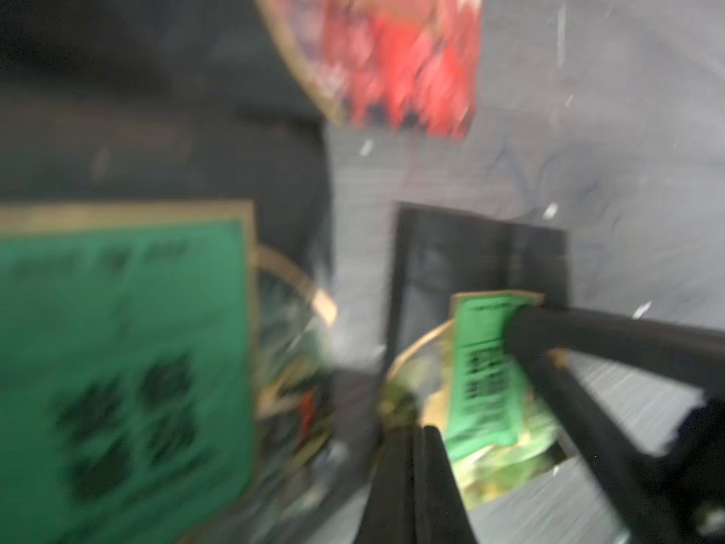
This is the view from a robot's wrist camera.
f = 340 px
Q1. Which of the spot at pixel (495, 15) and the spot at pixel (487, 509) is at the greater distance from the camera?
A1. The spot at pixel (487, 509)

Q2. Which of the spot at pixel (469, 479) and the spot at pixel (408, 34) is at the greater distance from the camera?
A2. The spot at pixel (469, 479)

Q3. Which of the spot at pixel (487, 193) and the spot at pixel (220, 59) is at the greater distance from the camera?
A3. The spot at pixel (487, 193)

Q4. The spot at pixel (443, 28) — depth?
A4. 3.1 inches

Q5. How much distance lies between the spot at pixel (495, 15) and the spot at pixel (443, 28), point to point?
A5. 0.8 inches

